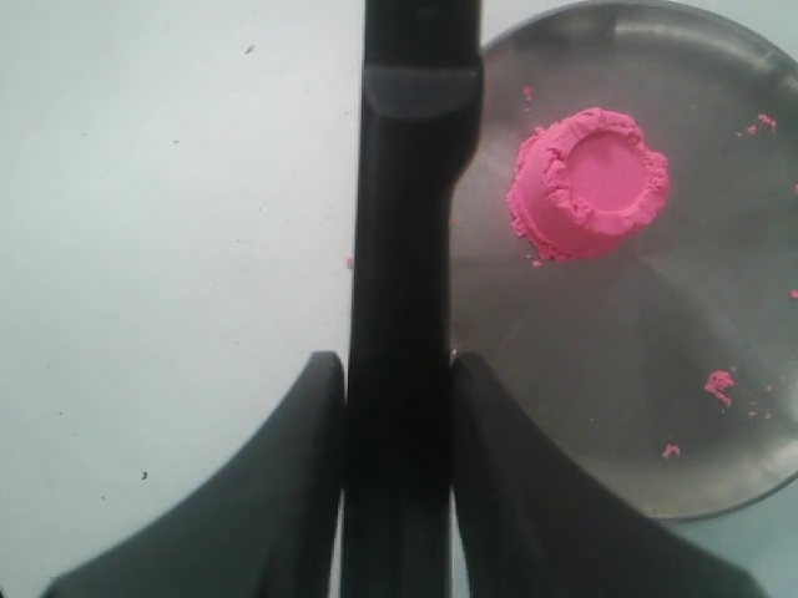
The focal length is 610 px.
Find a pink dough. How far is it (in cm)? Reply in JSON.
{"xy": [589, 187], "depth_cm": 31.5}
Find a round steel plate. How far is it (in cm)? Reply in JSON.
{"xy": [607, 345], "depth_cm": 33.1}
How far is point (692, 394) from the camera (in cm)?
33.0
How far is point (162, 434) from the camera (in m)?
0.308
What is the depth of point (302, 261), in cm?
33.2
